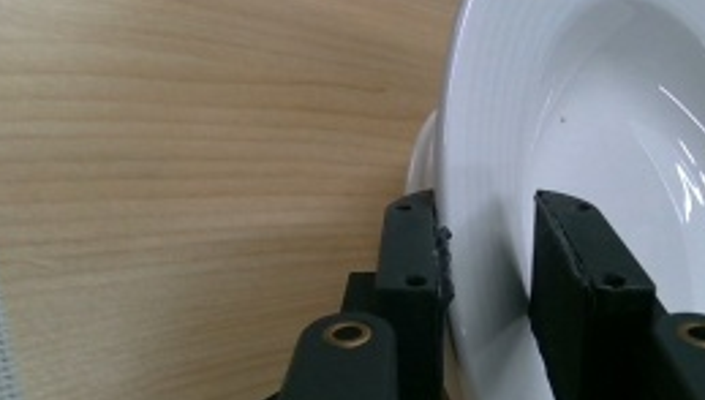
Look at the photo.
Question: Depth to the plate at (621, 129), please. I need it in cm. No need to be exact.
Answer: About 19 centimeters

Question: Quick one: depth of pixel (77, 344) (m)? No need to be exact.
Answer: About 0.14 meters

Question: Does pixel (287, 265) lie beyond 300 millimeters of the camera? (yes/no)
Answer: No

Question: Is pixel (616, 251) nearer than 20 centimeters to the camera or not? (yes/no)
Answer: Yes

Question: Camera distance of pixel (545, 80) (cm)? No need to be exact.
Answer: About 16 centimeters

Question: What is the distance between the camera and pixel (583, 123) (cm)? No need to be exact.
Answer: About 18 centimeters

